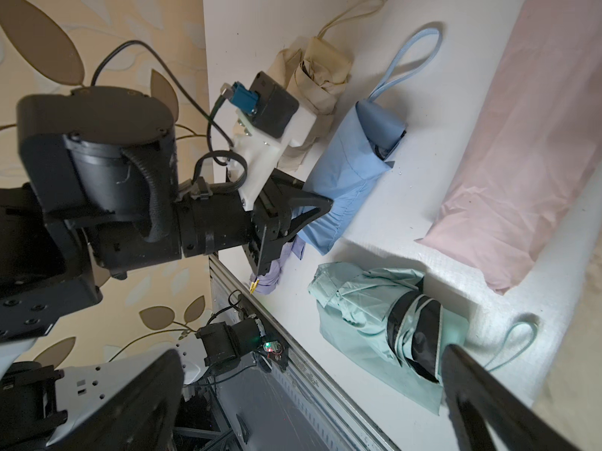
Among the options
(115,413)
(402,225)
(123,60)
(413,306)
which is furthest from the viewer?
(123,60)

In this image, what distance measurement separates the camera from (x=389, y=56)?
24.1 centimetres

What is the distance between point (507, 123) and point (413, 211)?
108mm

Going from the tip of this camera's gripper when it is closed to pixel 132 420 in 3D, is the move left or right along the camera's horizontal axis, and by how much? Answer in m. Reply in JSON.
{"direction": "left", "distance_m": 0.050}

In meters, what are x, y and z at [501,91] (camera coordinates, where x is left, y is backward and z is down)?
(-0.128, -0.158, -0.080)

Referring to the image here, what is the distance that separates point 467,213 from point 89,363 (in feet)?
2.999

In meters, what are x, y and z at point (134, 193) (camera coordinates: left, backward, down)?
(0.110, -0.167, -0.020)

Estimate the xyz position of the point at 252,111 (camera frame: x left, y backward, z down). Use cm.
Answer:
(4.0, -21.2, -9.0)

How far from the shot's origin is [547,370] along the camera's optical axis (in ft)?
0.636

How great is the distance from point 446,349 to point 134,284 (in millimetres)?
786

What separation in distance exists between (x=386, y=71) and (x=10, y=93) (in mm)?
648

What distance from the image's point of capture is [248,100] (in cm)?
20.8

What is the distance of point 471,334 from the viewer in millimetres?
233

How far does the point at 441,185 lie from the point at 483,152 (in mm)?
61

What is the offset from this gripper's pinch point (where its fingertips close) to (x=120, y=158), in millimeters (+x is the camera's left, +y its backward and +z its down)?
(108, -54, -86)

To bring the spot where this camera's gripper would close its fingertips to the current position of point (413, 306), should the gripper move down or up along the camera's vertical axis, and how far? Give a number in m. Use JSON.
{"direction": "down", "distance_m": 0.022}

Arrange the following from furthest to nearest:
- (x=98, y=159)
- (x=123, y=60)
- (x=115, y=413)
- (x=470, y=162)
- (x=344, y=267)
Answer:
(x=123, y=60) > (x=344, y=267) > (x=470, y=162) > (x=98, y=159) > (x=115, y=413)

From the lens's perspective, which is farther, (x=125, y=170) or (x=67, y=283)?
(x=67, y=283)

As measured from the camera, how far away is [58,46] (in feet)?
1.562

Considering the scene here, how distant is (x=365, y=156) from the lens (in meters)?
0.243

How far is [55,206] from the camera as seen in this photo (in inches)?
6.27

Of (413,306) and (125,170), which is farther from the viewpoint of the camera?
(413,306)

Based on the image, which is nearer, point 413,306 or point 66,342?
point 413,306

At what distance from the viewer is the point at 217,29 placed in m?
0.498

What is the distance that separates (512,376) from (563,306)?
0.074m

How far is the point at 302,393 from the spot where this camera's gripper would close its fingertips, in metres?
0.452

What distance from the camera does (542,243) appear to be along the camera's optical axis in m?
0.158
